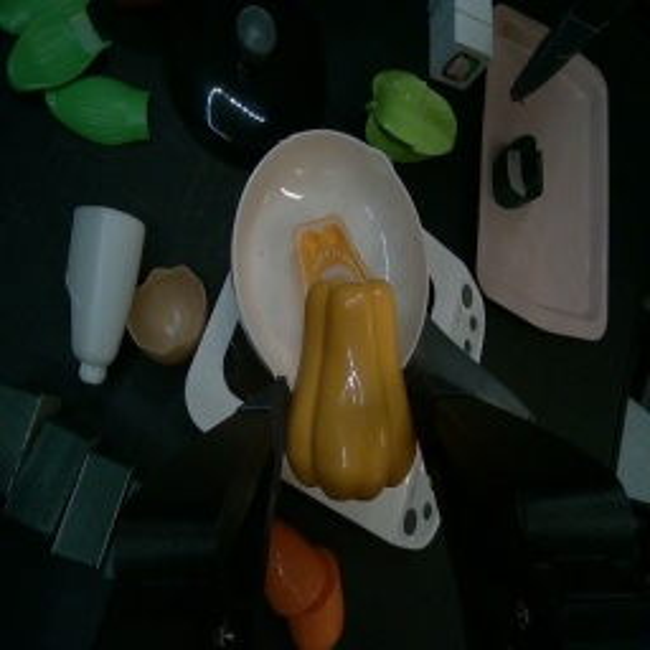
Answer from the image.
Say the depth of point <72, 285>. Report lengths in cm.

Approximately 20.5 centimeters

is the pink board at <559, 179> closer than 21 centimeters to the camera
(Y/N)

N

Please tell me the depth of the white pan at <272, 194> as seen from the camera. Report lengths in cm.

Approximately 23.5 centimeters

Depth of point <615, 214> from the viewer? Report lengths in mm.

Approximately 414 millimeters

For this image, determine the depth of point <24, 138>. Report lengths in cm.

Approximately 23.0 centimeters

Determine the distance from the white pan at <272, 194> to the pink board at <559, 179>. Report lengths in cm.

Approximately 31.3 centimeters

